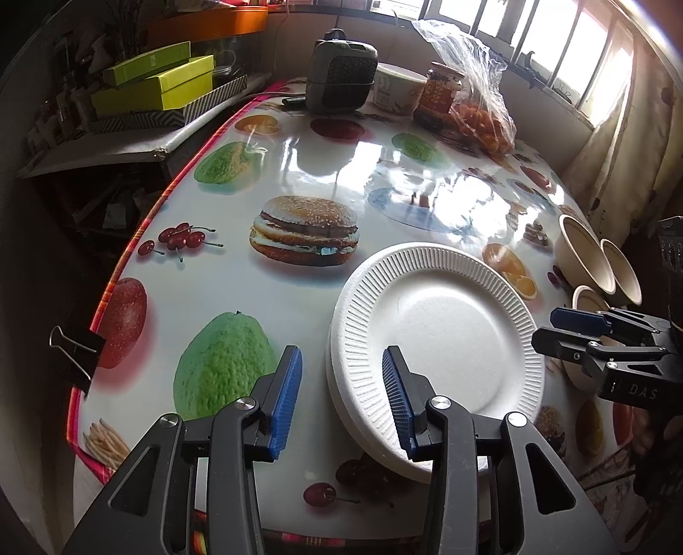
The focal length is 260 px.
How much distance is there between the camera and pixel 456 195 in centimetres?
29.5

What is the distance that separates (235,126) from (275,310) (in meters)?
0.305

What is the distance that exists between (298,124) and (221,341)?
32.8 centimetres

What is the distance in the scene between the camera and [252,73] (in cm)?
51.5

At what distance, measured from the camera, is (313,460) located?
0.133 meters

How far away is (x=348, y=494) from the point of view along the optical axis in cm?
12.3

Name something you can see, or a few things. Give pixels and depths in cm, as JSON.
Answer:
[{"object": "desk", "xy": [273, 295], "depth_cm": 18.8}, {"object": "heater", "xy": [342, 77], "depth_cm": 30.5}]

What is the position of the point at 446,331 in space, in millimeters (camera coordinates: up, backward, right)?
(-33, -179, 78)

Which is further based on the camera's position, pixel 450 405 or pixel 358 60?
pixel 358 60

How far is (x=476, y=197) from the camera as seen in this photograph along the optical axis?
304mm

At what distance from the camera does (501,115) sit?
14.91 inches

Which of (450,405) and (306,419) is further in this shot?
(306,419)

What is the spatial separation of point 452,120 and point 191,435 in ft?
1.898

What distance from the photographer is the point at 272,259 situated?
0.669 feet

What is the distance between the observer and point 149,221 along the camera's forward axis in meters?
0.205

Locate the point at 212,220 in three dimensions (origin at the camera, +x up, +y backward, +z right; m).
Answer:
(0.061, -0.216, -0.117)

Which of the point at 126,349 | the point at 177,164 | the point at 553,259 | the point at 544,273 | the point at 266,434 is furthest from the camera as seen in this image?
the point at 177,164

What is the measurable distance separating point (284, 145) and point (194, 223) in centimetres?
16.1
